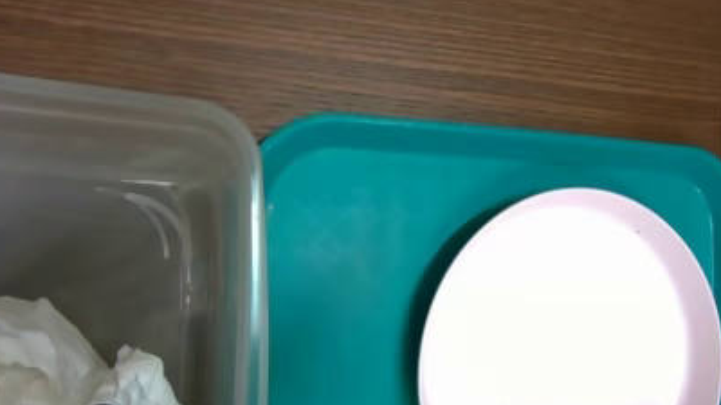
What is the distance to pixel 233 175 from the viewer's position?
0.594ft

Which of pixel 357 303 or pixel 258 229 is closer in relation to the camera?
pixel 258 229

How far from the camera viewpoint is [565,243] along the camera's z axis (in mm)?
315

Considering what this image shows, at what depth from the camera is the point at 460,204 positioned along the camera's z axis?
307 mm

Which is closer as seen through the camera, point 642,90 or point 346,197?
point 346,197

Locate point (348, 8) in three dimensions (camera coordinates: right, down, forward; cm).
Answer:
(-0.5, -9.9, 30.6)

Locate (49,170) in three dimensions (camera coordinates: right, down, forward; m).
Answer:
(-0.132, -0.013, 0.262)

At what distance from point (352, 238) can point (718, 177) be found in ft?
0.740

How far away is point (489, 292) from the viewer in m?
0.303

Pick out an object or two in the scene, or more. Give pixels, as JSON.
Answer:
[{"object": "clear tub", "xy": [47, 141]}]

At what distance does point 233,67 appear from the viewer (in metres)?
0.290

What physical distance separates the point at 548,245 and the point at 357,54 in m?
0.144

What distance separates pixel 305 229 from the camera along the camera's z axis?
286 millimetres

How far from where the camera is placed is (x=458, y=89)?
0.317m

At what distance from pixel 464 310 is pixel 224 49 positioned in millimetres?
175

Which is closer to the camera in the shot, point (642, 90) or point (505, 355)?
point (505, 355)

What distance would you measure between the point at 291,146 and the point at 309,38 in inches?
2.36

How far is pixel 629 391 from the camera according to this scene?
0.318 metres
